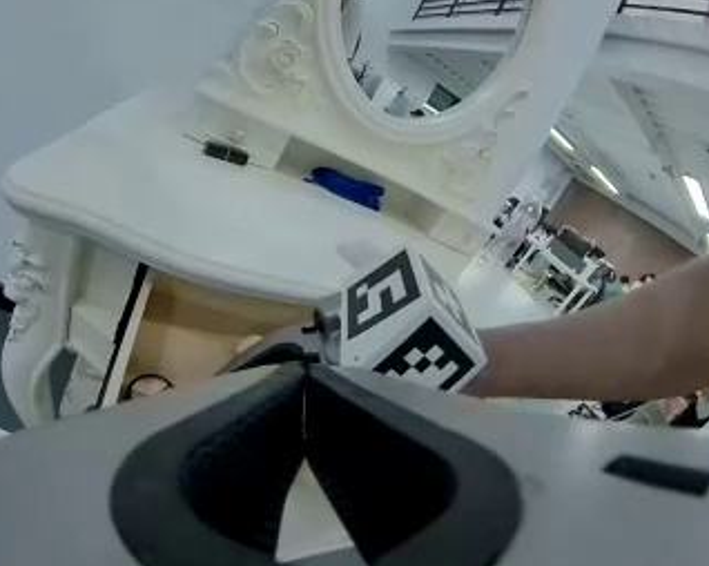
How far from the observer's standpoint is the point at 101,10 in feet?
1.25

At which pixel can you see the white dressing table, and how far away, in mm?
(172, 190), 338 mm

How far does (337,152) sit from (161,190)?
342 millimetres

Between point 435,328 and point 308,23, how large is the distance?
60.1cm

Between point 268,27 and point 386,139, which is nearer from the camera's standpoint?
point 268,27

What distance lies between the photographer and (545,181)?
18.591ft

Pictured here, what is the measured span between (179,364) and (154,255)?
14.1 cm

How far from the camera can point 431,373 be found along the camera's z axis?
0.629 feet

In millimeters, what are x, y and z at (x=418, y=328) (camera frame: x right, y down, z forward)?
(33, 24, 178)

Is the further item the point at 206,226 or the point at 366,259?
the point at 366,259

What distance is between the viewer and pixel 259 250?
1.146ft

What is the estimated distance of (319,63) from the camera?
1.812 feet

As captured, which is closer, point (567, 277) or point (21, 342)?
point (21, 342)

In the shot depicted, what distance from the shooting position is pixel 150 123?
43.9cm

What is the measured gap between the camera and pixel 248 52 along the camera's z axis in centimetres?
50.0

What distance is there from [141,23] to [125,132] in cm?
29.0

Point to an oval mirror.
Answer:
(435,1)

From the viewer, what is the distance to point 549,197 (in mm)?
5874

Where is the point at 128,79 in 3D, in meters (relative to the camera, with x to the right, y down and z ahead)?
(-0.442, -0.386, 0.482)
